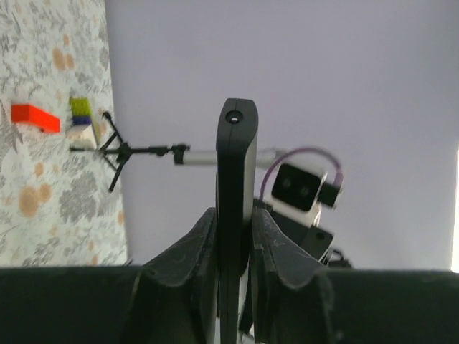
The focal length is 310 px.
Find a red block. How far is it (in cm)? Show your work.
Pixel: (27, 114)
Edges: (11, 110), (59, 125)
Size in the image = √((59 - 11)² + (125 - 110)²) = 50 px
Real size ≈ 7.1 cm
Distance = focal length × real size / size in the image = 310 × 7.1 / 50 = 44.0 cm
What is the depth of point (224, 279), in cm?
12.2
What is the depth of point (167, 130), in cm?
83.1
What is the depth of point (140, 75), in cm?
81.2
